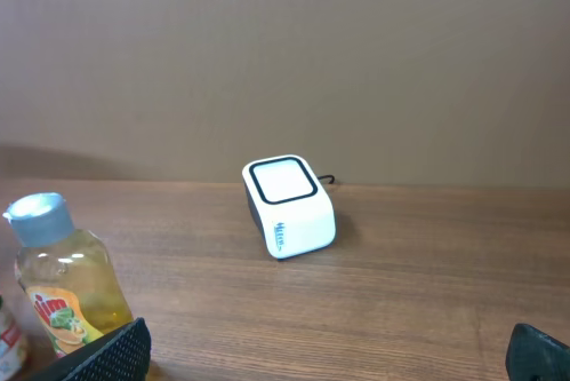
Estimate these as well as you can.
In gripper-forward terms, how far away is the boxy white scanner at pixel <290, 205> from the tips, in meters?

That'd be 0.329 meters.

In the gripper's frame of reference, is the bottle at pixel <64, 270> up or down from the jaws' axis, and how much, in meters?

The up/down offset of the bottle at pixel <64, 270> from the tool axis, in the tool frame, is 0.069 meters down.

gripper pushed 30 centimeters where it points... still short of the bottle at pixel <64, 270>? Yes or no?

No.

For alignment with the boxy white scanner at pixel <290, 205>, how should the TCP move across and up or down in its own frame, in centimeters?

The gripper should go 4.7 centimeters left and 11.2 centimeters down.

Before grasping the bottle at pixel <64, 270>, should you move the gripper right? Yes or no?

No.

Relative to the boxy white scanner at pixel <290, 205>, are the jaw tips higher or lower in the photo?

The jaw tips are lower in the photo.

